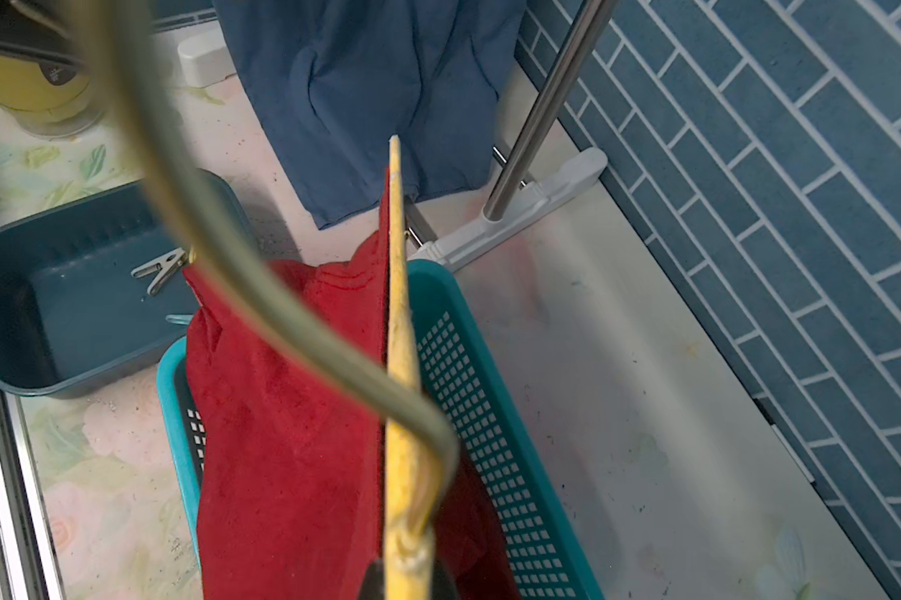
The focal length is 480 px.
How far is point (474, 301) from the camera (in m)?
0.566
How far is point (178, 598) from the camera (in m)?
0.417
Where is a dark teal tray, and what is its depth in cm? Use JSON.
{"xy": [64, 322], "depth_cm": 48.5}
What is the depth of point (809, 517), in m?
0.530
